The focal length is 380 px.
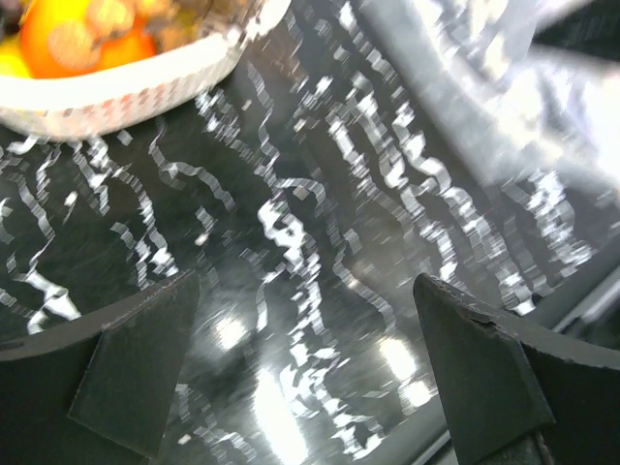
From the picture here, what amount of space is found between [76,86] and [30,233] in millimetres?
109

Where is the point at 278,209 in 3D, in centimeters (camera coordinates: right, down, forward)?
(-2.7, -2.1, 30.7)

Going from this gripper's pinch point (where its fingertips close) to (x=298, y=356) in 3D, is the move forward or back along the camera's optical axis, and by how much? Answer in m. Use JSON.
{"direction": "forward", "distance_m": 0.129}

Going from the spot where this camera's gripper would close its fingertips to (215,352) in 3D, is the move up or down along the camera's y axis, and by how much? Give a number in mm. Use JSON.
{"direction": "down", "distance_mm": 61}

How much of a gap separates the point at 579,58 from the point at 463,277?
204mm

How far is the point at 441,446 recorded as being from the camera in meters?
0.30

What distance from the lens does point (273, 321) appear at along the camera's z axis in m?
0.28

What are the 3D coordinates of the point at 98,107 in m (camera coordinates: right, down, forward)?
(-0.126, -0.076, 0.220)

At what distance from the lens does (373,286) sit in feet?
1.04

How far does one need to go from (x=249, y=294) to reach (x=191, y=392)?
7.6cm

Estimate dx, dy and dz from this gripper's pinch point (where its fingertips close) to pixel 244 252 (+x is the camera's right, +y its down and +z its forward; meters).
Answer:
(-0.049, -0.007, 0.138)

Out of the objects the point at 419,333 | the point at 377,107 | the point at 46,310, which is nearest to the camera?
the point at 46,310

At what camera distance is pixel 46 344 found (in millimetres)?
77

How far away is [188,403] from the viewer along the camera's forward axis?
0.800 ft

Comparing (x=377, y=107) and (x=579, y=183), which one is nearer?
(x=377, y=107)

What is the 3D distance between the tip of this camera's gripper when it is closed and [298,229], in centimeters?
16.1

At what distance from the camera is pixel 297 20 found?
0.37m

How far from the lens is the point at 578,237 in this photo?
43.1 centimetres

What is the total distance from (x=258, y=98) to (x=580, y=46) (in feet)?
0.76

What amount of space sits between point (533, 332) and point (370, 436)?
22.8cm

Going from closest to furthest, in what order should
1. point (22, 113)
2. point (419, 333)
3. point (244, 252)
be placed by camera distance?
point (22, 113) → point (244, 252) → point (419, 333)

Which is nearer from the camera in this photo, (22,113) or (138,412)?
(138,412)

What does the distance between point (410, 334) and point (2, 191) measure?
31.3 centimetres

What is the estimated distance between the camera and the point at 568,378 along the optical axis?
0.06m

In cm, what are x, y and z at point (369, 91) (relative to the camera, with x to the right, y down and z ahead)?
(5.9, -14.6, 38.0)

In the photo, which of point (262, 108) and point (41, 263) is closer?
point (41, 263)

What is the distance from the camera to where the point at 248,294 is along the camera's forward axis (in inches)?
10.98
